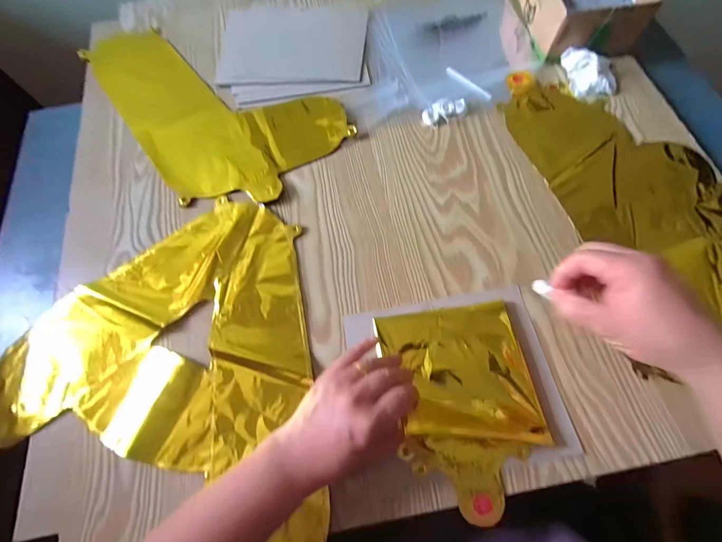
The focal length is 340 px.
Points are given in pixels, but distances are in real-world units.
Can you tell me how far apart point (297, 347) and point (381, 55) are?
0.45m

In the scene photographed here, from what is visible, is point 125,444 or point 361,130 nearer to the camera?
point 125,444

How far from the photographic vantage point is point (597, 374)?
0.33 meters

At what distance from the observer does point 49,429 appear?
333 millimetres

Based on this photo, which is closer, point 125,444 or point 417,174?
point 125,444

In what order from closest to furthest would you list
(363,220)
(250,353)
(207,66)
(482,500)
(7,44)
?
(482,500), (250,353), (363,220), (207,66), (7,44)

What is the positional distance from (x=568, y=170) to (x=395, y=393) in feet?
1.13

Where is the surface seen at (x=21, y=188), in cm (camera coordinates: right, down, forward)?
(-48.8, -11.9, 48.8)

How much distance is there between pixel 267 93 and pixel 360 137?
6.67 inches

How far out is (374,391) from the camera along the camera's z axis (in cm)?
27.3

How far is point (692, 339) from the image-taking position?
22.6cm

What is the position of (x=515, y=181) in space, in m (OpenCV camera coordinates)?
(0.193, -0.112, 0.423)

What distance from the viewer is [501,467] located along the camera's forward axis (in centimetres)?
30.1

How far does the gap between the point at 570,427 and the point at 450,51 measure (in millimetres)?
520

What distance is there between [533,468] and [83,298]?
1.622 feet

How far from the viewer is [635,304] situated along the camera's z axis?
239 millimetres

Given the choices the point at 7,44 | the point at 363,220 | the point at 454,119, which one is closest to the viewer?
the point at 363,220

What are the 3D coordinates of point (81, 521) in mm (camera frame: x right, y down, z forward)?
(-250, 224, 304)

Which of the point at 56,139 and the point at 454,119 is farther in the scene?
the point at 56,139

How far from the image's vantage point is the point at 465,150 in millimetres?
444

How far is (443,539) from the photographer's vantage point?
0.34 m

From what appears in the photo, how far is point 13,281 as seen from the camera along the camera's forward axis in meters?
0.42

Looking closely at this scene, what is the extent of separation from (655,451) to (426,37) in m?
0.59
